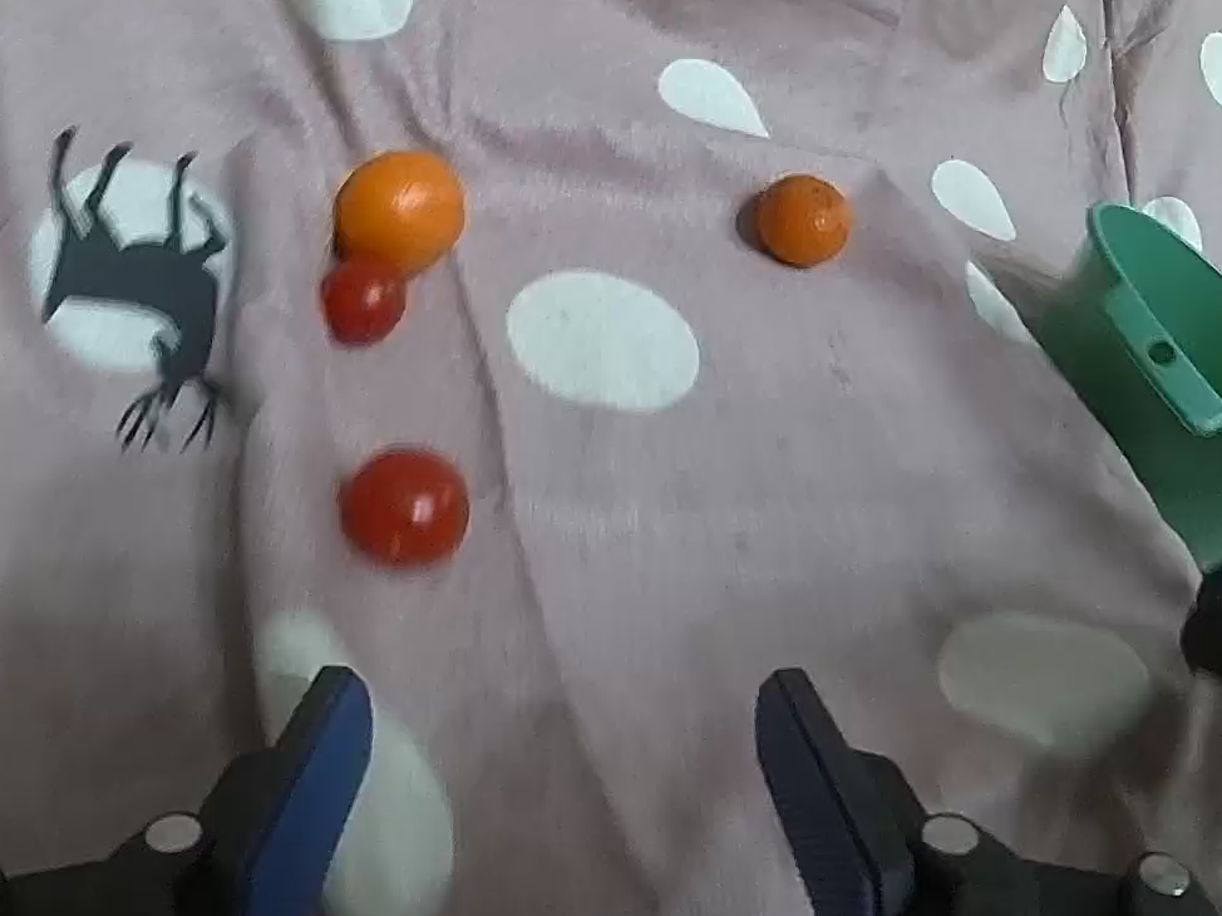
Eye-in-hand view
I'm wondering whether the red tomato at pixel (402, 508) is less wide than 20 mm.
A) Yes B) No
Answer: B
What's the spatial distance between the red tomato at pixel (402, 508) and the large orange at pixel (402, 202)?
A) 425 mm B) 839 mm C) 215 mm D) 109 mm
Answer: D
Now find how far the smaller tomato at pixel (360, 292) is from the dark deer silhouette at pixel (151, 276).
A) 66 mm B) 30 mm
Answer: A
